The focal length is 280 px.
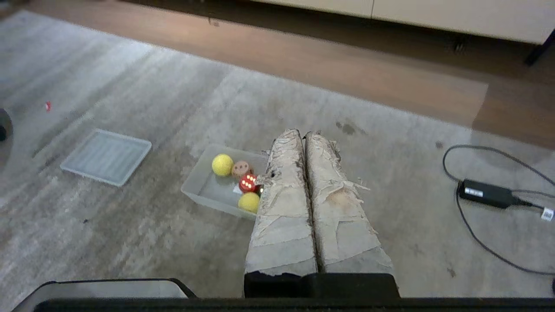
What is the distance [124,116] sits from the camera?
1082 mm

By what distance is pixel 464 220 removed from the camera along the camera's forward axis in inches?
28.36

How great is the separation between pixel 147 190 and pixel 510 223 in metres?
1.01

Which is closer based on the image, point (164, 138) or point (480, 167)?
point (480, 167)

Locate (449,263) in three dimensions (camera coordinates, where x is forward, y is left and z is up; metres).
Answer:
(0.663, -0.410, -0.249)

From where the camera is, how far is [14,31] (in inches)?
63.15

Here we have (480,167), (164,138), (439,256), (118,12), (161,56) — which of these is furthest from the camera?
(118,12)

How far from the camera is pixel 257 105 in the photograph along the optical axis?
104.3 cm

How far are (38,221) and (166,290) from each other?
670 mm

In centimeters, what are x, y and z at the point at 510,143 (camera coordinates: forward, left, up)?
(84.5, -71.1, 4.9)

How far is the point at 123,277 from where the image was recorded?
713mm

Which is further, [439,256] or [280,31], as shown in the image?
[280,31]

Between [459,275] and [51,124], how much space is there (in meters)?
1.45

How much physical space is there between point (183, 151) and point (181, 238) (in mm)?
304

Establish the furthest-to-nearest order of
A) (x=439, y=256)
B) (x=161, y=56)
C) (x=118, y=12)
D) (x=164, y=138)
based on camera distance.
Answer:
1. (x=118, y=12)
2. (x=161, y=56)
3. (x=164, y=138)
4. (x=439, y=256)

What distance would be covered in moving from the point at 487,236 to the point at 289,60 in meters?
0.92

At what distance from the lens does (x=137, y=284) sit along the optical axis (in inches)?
18.09

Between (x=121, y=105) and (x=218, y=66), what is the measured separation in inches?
16.78

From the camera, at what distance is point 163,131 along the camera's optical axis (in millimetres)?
1012

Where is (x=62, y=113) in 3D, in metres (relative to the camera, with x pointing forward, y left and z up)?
(1.129, 0.878, 0.185)

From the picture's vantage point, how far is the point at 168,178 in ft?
2.91

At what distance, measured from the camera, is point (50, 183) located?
3.020 feet
